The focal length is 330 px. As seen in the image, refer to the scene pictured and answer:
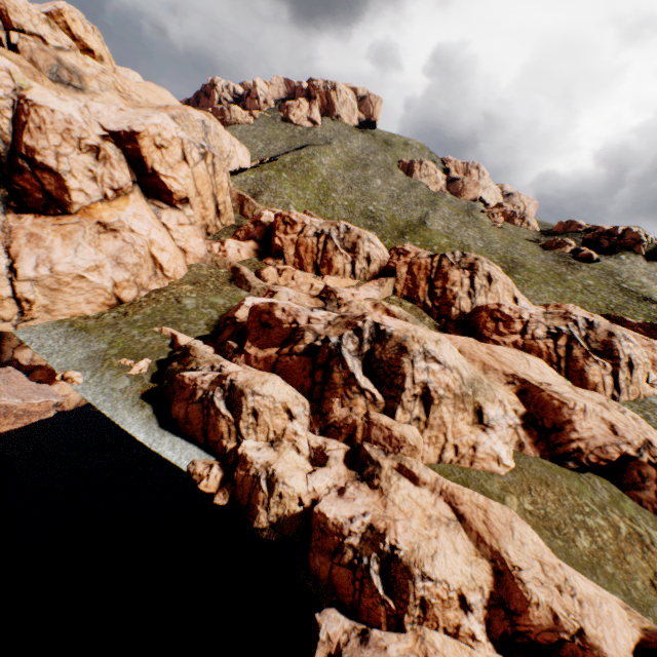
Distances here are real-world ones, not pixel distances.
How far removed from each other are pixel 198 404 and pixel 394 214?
65.8m

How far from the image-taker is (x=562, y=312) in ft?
116

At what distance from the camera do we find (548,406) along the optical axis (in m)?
24.1

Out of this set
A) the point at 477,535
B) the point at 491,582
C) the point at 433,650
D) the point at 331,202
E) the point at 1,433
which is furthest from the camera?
the point at 331,202

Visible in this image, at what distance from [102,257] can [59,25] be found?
42.6m

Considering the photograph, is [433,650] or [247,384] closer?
[433,650]

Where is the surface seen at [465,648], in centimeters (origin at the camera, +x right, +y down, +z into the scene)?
(548, 1278, 1312)

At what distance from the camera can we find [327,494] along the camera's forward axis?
1719cm

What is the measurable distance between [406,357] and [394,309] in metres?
14.4

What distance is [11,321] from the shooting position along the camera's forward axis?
26.0 m

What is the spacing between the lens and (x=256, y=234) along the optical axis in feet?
159

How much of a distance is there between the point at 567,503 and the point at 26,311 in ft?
136

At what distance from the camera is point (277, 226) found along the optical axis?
4747 cm

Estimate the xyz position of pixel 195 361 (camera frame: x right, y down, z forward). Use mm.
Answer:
(-9188, 2306, 22703)

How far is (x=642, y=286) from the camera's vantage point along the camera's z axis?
59.2 meters

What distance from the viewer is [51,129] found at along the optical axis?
3123 cm

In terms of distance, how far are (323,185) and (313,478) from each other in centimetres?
7083

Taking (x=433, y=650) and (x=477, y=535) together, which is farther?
(x=477, y=535)

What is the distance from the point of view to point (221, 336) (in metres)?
28.4

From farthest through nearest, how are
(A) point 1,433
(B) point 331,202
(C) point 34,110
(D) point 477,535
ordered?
(B) point 331,202
(C) point 34,110
(A) point 1,433
(D) point 477,535

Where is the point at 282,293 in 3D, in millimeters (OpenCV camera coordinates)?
(-4911, -3807, 35312)

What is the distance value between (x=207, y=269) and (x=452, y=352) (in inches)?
1205

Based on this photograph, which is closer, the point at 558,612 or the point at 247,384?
the point at 558,612
